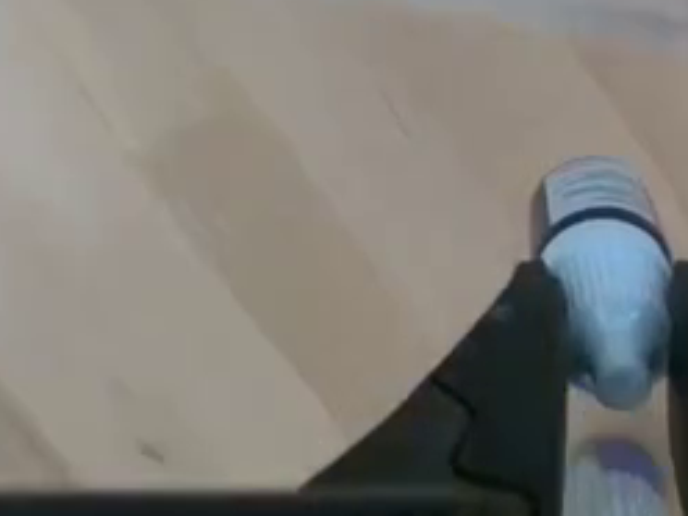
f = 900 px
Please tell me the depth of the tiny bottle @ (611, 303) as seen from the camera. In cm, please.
9.5 cm
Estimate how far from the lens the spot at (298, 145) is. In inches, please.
11.7 in
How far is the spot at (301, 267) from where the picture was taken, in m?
0.309 m
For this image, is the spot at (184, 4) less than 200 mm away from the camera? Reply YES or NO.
NO
